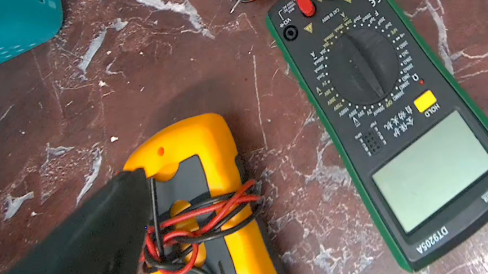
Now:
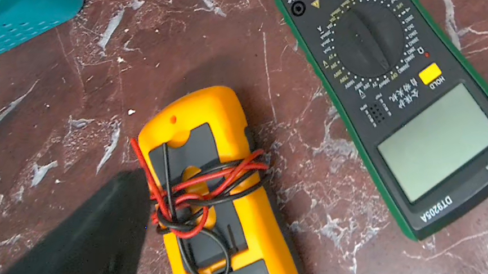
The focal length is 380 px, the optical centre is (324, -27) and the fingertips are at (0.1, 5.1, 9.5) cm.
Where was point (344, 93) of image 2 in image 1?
[338, 120]
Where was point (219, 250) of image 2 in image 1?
out of view
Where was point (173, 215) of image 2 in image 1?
[161, 253]
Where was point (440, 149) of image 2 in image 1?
[435, 179]
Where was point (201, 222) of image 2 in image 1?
[190, 260]
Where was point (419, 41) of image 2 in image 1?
[413, 68]
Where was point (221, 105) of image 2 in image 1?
[211, 135]
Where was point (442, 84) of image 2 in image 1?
[437, 111]
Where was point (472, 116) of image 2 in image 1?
[467, 144]
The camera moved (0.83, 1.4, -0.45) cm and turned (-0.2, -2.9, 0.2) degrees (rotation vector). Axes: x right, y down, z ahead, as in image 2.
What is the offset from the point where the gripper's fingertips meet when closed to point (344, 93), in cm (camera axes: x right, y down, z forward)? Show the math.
In image 1: (338, 120)
Lens distortion: small
Corrected for the turn = (338, 120) rotated by (0.2, 2.9, -0.2) degrees = (358, 119)
Shift in y = 119 − 93 = 26 px
Pixels from centre = 119 − (-27) = 146 px
Depth = (focal length × move down − pixels from centre × move ahead) ÷ shift = (380 × 1.4 − 146 × (-0.45)) ÷ 26 = (532 − (-65.7)) ÷ 26 = 597.7 ÷ 26 = 23.0 cm
Right of the camera ≈ 1.2 cm
Down from the camera ≈ 6.7 cm
Offset = (right, down, depth) − fingertips = (1.2, 6.7, 23.0) − (0.1, 5.1, 9.5) = (1.1, 1.6, 13.5) cm
Between the fingers? no
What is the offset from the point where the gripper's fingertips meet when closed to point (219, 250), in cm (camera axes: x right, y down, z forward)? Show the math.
In image 1: out of view, so can't triangulate
Depth ≈ 22.2 cm
Right of the camera ≈ -6.2 cm
Down from the camera ≈ 15.1 cm
Offset = (right, down, depth) − fingertips = (-6.2, 15.1, 22.2) − (0.1, 5.1, 9.5) = (-6.3, 10.0, 12.7) cm
Between the fingers? no
